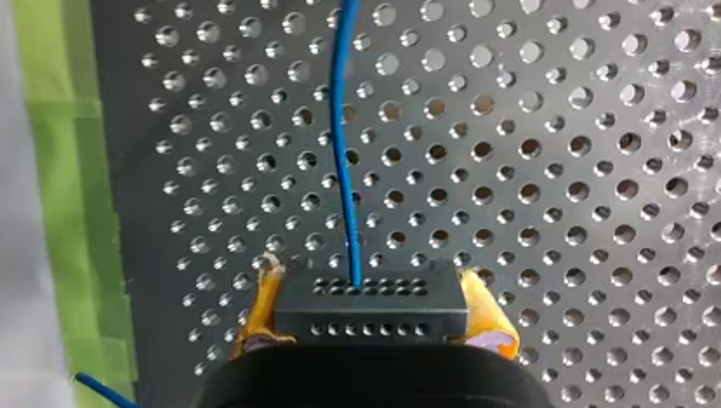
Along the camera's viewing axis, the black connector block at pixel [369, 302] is 12.1 cm out.
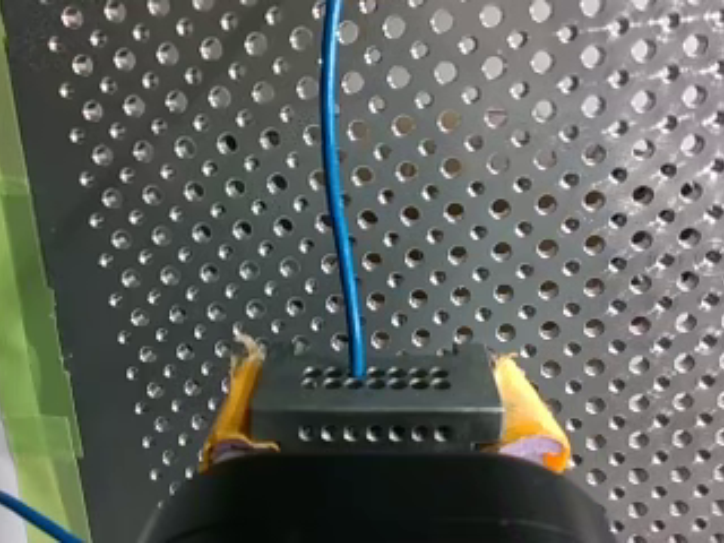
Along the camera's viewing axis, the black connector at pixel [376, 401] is 11.8 cm out.
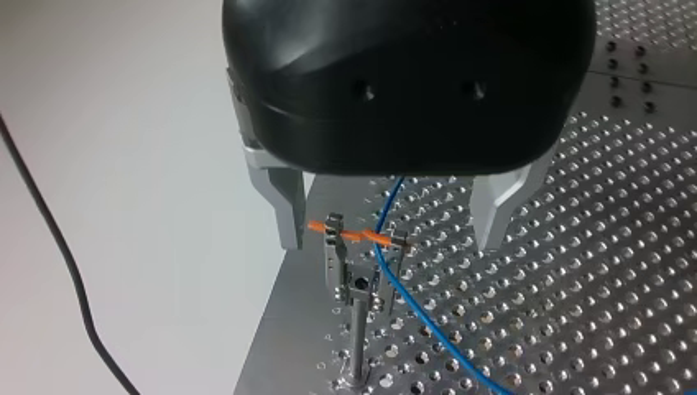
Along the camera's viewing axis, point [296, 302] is 35.3 cm out.
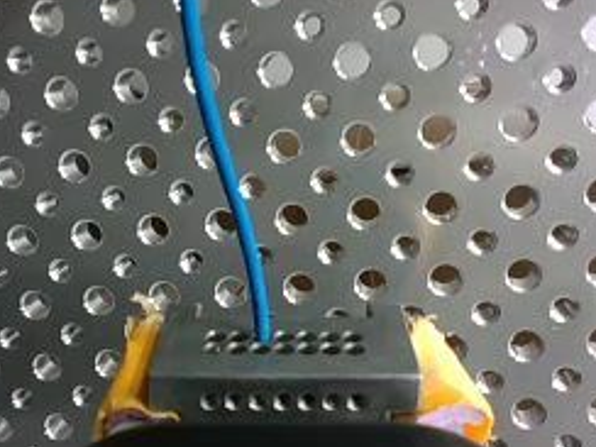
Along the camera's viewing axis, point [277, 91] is 19.5 cm out.
